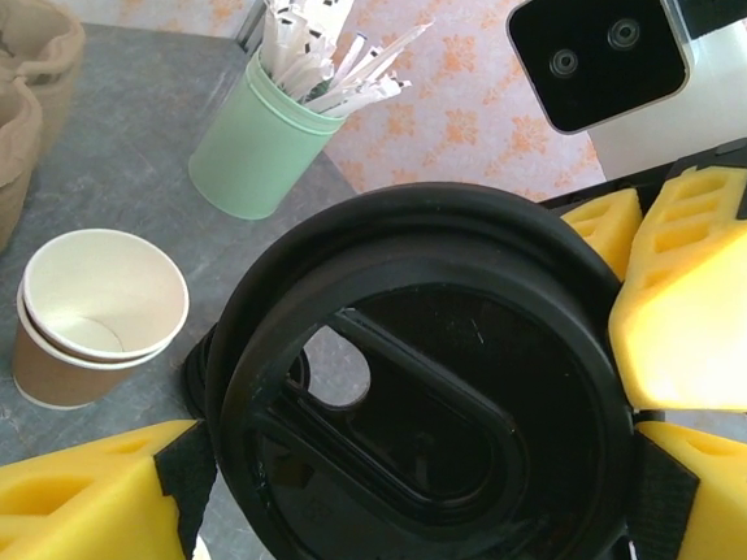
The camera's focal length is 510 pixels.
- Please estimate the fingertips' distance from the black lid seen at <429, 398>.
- 0.9 cm
